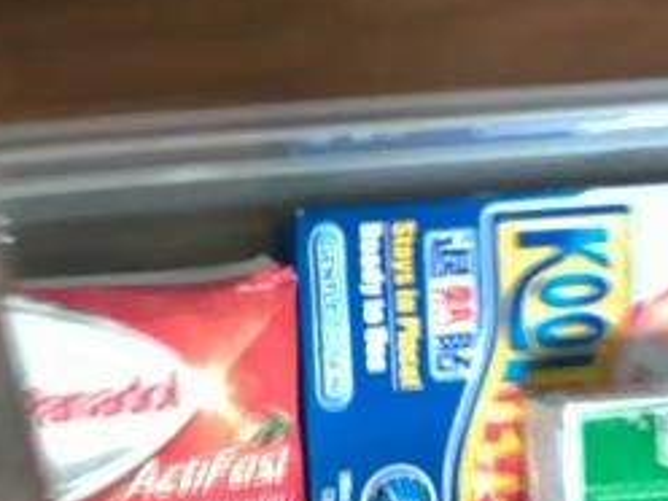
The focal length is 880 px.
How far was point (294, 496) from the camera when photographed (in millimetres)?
211

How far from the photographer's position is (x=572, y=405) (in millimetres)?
216

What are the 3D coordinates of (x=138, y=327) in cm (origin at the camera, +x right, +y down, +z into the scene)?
(-4.5, 1.7, 19.7)

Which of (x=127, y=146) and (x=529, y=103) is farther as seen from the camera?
(x=529, y=103)

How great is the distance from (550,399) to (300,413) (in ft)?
0.20

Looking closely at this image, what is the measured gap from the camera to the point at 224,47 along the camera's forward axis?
0.814 ft

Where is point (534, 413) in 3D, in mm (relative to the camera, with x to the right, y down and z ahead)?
(49, 41, 228)

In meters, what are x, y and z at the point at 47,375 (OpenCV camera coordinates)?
(-0.064, 0.028, 0.189)

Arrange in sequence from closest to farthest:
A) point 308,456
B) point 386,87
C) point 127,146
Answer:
point 308,456 → point 127,146 → point 386,87

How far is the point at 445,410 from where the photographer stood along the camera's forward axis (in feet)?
0.75

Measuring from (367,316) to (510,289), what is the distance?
38 millimetres

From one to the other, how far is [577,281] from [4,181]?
15.2cm

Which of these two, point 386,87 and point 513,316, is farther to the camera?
point 386,87

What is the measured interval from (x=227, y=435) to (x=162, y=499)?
0.02 meters

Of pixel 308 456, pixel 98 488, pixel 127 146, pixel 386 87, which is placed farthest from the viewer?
pixel 386 87

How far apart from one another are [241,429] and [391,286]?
52mm

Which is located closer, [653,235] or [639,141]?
[653,235]

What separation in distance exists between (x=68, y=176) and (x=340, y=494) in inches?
4.37

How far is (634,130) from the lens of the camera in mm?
281

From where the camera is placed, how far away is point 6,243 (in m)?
0.23

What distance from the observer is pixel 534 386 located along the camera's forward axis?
23.5 centimetres

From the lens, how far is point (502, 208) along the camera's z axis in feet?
0.77

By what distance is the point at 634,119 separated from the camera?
28.1cm
